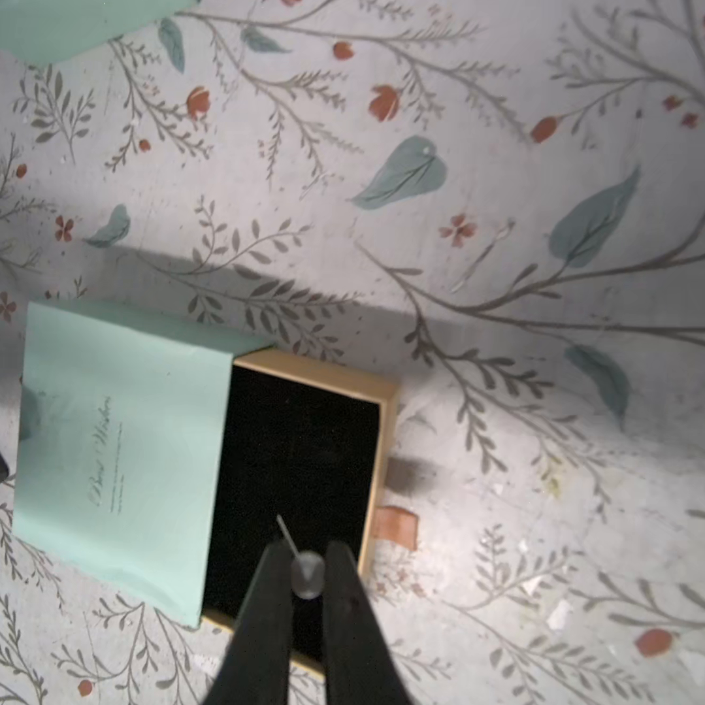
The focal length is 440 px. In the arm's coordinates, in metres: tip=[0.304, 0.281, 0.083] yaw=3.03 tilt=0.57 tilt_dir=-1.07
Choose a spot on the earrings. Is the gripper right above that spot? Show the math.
Earrings: at (307, 571)
Spot straight below the gripper: (362, 496)
Offset right in the picture ~ 0.002 m
Offset up in the picture ~ 0.006 m (measured in the arm's xy plane; from this camera angle, the point appears below the landing spot)
Picture right, in the arm's axes = (cos(yaw), sin(yaw)) = (cos(3.03), sin(3.03)) = (-0.994, 0.111)
Picture up, in the arm's axes = (-sin(yaw), cos(yaw)) = (-0.111, -0.994)
Move = offset right * picture right + offset up * picture up = 0.002 * (-0.994, 0.111) + 0.006 * (-0.111, -0.994) = (-0.003, -0.006) m
Target = tip + move = (0.304, 0.281) + (-0.003, -0.006) = (0.301, 0.275) m
Distance to move = sqrt((-0.003)**2 + (-0.006)**2) = 0.007 m
Lined up (within 0.02 m)? 0.007 < 0.02, so yes
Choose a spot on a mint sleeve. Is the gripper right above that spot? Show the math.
Mint sleeve: at (119, 436)
Spot straight below the gripper: (362, 496)
Offset right in the picture ~ -0.086 m
Offset up in the picture ~ 0.012 m
Picture right, in the arm's axes = (cos(yaw), sin(yaw)) = (cos(3.03), sin(3.03)) = (-0.994, 0.111)
Picture up, in the arm's axes = (-sin(yaw), cos(yaw)) = (-0.111, -0.994)
Move = offset right * picture right + offset up * picture up = -0.086 * (-0.994, 0.111) + 0.012 * (-0.111, -0.994) = (0.084, -0.021) m
Target = tip + move = (0.304, 0.281) + (0.084, -0.021) = (0.388, 0.260) m
Distance to move = sqrt(0.084**2 + (-0.021)**2) = 0.087 m
Lined up (within 0.02 m)? 0.087 >= 0.02, so no
